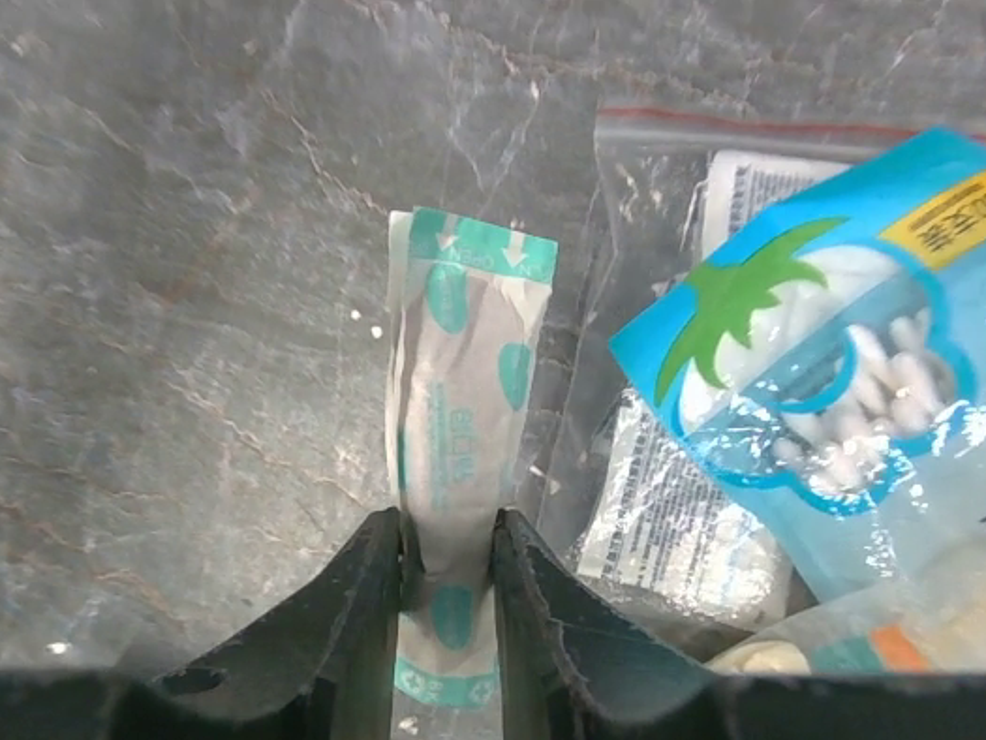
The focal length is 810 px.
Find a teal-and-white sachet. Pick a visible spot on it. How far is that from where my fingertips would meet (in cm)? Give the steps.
Where the fingertips would meet: pixel (445, 526), depth ≈ 15.0 cm
Teal-and-white sachet: pixel (472, 267), depth ≈ 14.3 cm
Ahead = object depth - fingertip depth = 14.3 - 15.0 = -0.7 cm
Right of the fingertips ≈ 0.5 cm
Down from the fingertips ≈ -4.6 cm
Total distance = √(ahead² + right² + down²) = √((-0.7)² + 0.5² + (-4.6)²) = 4.7 cm
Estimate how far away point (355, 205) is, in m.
0.21
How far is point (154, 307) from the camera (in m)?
0.23
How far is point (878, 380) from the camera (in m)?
0.17
